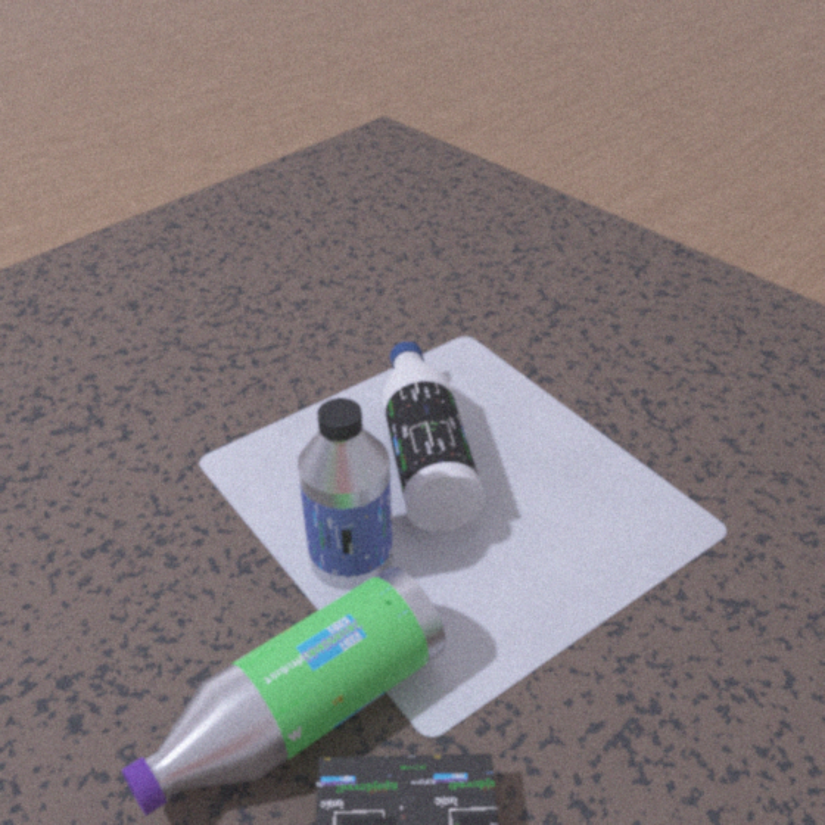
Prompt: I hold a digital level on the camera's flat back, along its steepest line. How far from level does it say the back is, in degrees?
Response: 49 degrees.

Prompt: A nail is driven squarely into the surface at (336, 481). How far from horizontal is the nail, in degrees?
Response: 33 degrees.

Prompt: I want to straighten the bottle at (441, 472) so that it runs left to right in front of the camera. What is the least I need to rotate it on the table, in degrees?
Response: 81 degrees.

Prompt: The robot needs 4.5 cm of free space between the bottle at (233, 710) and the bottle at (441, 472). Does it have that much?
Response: Yes.

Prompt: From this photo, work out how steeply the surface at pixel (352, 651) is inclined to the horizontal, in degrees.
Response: 32 degrees.

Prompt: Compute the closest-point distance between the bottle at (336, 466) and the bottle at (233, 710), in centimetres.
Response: 2.6 cm.

